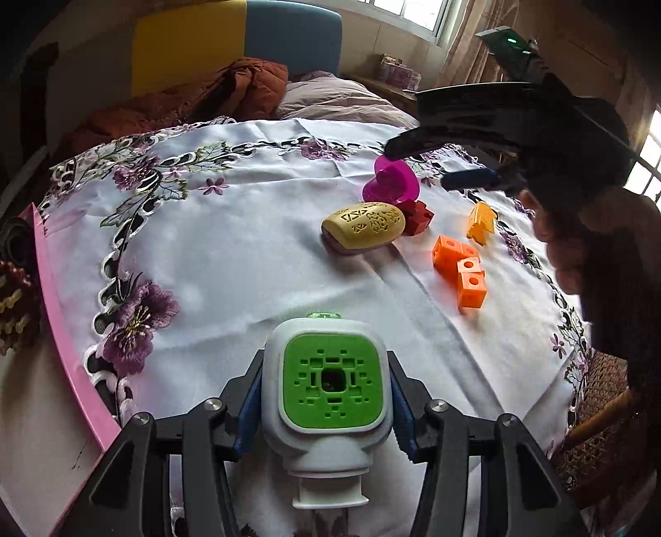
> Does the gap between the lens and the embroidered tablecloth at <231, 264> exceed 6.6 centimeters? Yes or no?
Yes.
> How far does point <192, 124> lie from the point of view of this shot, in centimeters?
30.9 centimeters.
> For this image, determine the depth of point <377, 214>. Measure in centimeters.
18.4 centimeters.
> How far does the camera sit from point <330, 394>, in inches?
3.4 inches.
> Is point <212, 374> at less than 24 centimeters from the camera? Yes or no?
Yes.
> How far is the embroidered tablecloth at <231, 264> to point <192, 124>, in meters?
0.331 meters.
